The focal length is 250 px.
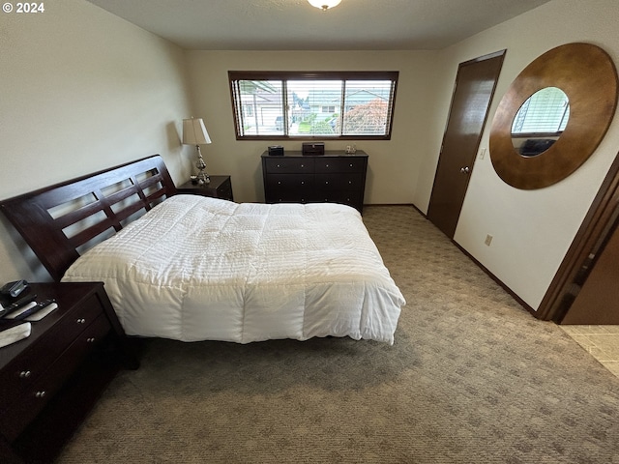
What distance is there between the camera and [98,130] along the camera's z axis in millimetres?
1981

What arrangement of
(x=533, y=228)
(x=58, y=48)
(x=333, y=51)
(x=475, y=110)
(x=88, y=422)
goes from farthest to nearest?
(x=333, y=51)
(x=475, y=110)
(x=533, y=228)
(x=58, y=48)
(x=88, y=422)

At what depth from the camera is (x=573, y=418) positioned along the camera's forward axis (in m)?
1.38

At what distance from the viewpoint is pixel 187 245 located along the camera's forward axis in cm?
184

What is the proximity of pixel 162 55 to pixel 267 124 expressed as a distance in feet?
4.96

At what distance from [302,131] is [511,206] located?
293 cm

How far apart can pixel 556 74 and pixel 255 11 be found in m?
2.43

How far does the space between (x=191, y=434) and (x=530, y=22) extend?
3.84m

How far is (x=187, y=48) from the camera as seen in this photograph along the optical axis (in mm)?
3367

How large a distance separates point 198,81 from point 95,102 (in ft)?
6.61

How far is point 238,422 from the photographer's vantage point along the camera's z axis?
4.46 feet

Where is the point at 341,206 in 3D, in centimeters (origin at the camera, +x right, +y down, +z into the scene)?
(33, -26, 251)

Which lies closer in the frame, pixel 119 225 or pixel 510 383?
pixel 510 383

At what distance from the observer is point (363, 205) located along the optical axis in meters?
4.33

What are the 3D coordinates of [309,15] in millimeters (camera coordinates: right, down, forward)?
(4, -1979, 2283)

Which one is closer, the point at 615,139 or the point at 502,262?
the point at 615,139

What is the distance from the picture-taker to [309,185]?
3.83 metres

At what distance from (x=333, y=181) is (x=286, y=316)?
8.86 ft

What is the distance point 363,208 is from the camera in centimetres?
434

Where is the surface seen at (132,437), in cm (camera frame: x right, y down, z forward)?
(-92, 107, 129)

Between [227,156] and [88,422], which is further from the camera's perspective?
[227,156]

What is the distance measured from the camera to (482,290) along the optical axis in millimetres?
2396

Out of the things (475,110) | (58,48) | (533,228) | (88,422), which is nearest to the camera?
(88,422)
